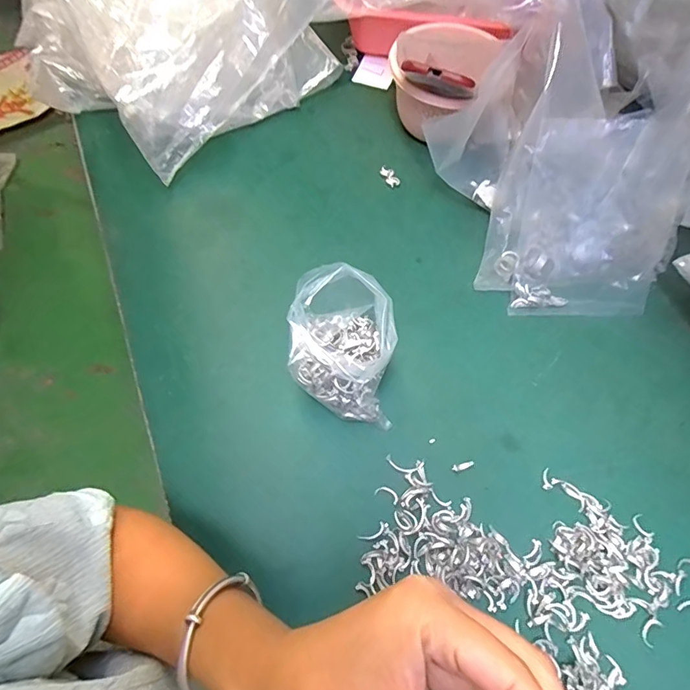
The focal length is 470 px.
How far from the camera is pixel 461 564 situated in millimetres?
394

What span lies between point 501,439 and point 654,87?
511 mm

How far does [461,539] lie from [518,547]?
1.97 inches

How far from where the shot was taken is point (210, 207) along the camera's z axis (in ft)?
1.79

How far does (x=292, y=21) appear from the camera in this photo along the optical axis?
1.871ft

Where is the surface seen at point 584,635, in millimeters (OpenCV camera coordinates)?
(192, 233, 379)

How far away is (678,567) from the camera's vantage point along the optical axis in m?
0.41

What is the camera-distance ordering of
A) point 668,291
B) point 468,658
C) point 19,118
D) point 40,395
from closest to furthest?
point 468,658, point 668,291, point 40,395, point 19,118

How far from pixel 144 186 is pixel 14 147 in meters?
1.32

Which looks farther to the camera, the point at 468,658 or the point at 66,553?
the point at 66,553

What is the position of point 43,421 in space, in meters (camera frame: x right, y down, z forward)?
(-0.764, 0.193, 1.197)

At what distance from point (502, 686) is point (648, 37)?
749mm

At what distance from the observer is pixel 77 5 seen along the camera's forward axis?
49.3 centimetres

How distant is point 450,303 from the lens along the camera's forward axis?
516 millimetres

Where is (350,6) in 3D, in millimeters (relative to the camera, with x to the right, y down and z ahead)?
(7, -430, 598)

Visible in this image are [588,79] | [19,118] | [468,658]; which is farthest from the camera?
[19,118]

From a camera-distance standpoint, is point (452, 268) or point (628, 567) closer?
point (628, 567)

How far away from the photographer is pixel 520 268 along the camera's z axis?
528mm

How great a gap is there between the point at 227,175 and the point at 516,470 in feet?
1.51

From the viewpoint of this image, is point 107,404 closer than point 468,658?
No

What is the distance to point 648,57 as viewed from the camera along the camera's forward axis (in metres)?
0.60

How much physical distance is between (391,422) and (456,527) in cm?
10.7

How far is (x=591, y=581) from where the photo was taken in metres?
0.39
